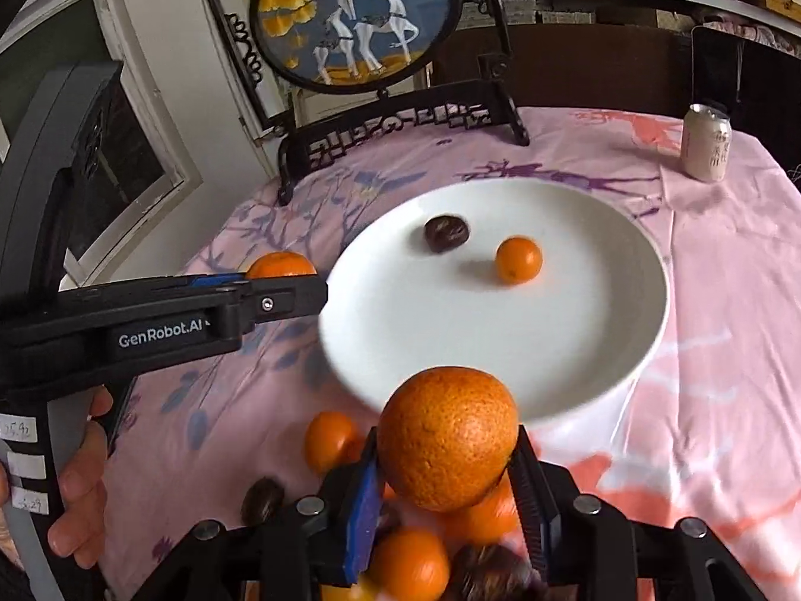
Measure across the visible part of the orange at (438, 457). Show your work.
True size ≈ 4.7 cm
Edges: (421, 509), (468, 368)
Apparent size = √((468 − 421)² + (509 − 368)²) = 149 px
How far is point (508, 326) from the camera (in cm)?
25.3
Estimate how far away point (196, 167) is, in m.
1.003
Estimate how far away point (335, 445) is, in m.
0.200
